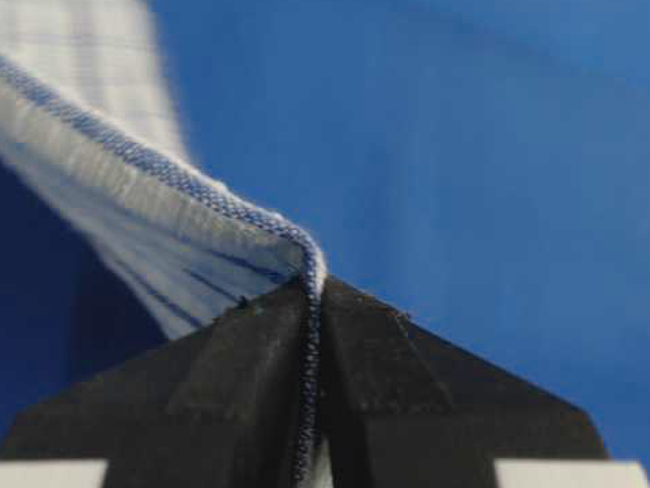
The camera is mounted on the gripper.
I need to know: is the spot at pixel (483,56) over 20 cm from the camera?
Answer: yes
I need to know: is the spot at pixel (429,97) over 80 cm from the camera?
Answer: no
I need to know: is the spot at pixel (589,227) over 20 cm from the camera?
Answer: yes
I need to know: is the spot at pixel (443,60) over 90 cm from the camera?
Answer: no
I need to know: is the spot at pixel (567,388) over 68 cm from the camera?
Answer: no
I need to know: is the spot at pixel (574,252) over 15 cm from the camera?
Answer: yes
